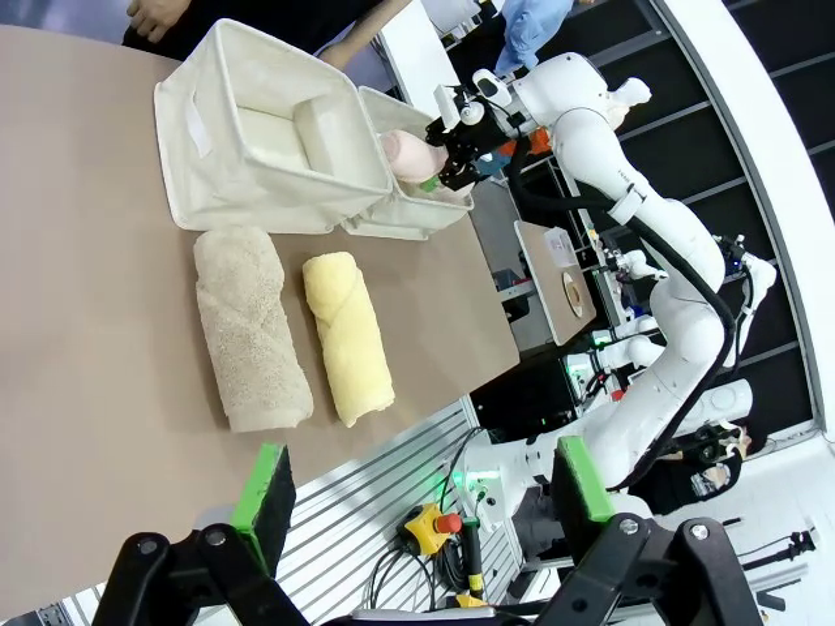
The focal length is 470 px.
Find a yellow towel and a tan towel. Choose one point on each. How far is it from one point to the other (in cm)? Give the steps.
Yellow towel: pixel (350, 337), depth ≈ 58.0 cm
Tan towel: pixel (249, 327), depth ≈ 42.8 cm
Difference in the image plane ≈ 7.7 cm
Depth difference = 58.0 − 42.8 = 15.2 cm
Total distance = √(difference in the image plane² + depth difference²) = √(7.7² + 15.2²) = 17.0 cm
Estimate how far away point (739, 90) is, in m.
3.247
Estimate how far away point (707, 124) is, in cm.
357.0
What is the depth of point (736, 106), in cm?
329.1
